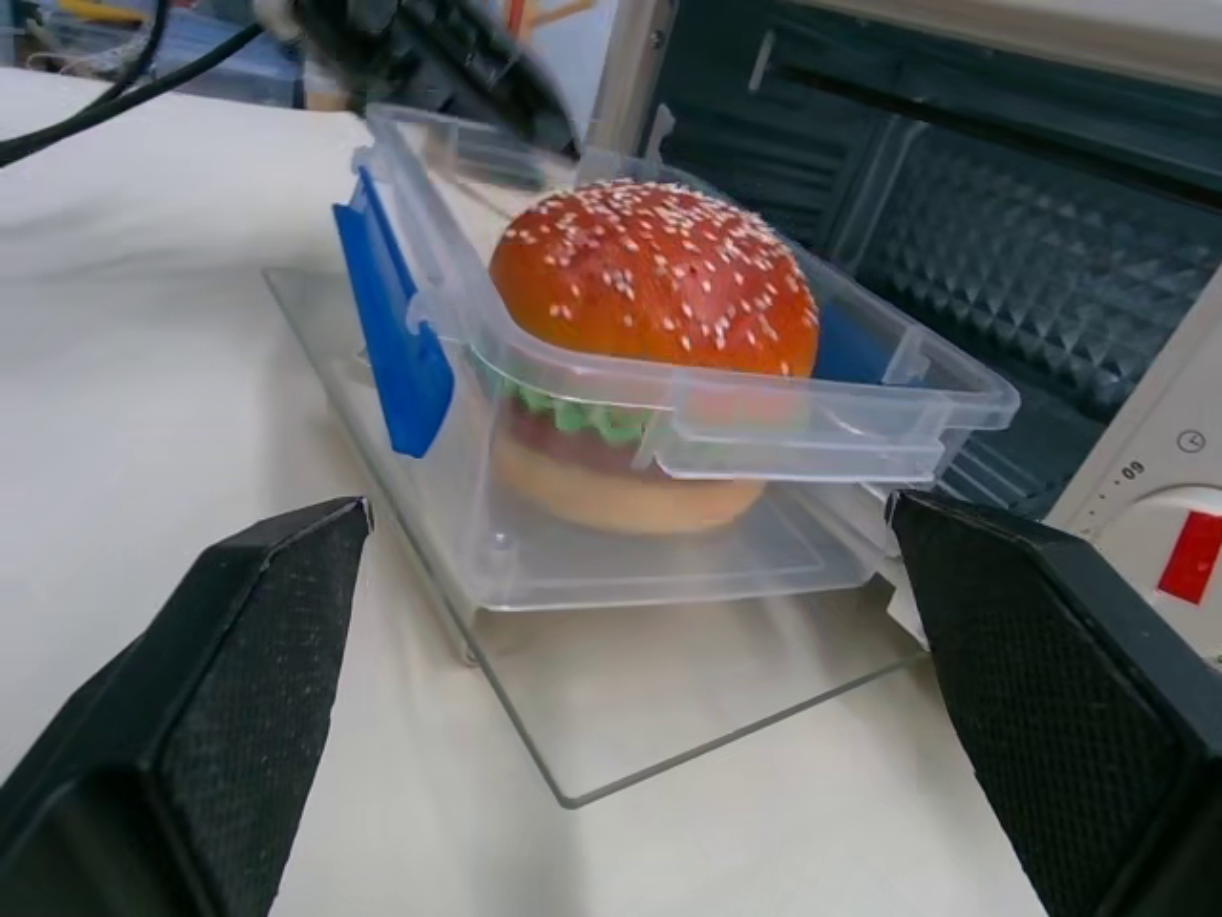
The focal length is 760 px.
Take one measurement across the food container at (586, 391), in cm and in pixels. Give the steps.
Real size ≈ 20.4 cm
Opposite edges: (340, 231), (867, 574)
Size in the image = √((867 - 340)² + (574 - 231)²) = 629 px
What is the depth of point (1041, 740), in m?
0.069
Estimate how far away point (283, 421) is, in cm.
26.4
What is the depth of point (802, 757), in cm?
19.1
